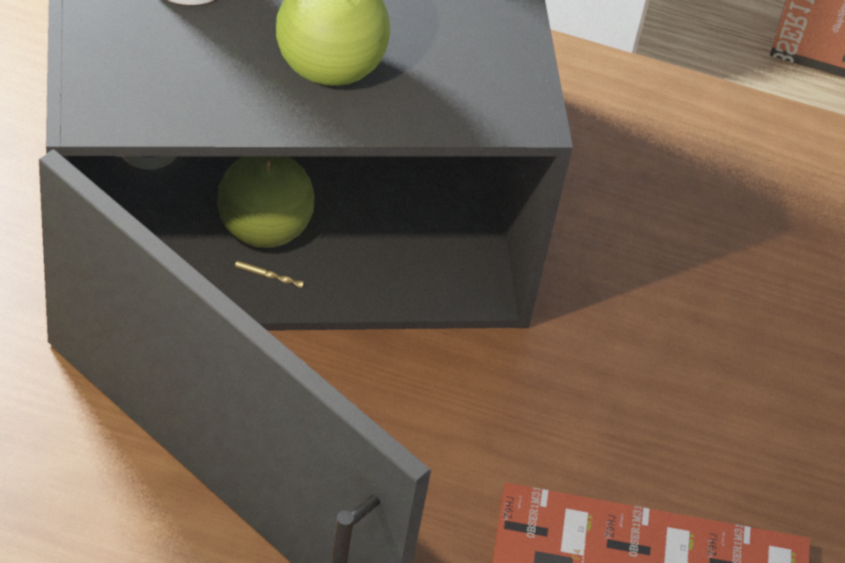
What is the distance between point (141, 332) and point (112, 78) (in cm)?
18.6

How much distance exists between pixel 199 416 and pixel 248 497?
0.231ft

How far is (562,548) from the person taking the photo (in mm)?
1566

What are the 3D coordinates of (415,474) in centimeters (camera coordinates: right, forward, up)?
(-0.4, 134.8, -12.3)

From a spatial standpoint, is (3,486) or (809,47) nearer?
(3,486)

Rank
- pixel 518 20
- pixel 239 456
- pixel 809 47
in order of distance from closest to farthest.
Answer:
pixel 239 456, pixel 518 20, pixel 809 47

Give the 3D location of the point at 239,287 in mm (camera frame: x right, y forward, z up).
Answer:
(-145, 1689, -5)

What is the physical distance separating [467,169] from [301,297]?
0.662 feet

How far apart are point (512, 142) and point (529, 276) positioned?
0.154 m

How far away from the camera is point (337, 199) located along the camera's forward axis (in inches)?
69.21

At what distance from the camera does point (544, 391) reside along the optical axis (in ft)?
5.478

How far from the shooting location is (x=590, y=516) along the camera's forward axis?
1.586 m

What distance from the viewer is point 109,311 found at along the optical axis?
153.3 cm

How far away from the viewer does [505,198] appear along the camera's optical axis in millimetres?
1750

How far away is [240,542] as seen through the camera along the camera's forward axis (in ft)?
5.100

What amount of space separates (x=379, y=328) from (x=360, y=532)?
28.3 centimetres

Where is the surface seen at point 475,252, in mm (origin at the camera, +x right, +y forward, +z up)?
(44, 1738, 23)

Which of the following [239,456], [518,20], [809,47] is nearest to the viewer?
[239,456]

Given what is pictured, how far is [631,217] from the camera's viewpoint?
5.884 feet

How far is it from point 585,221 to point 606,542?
1.060ft

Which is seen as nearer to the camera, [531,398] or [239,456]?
[239,456]

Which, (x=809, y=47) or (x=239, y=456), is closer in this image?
(x=239, y=456)

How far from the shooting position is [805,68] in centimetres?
281.0
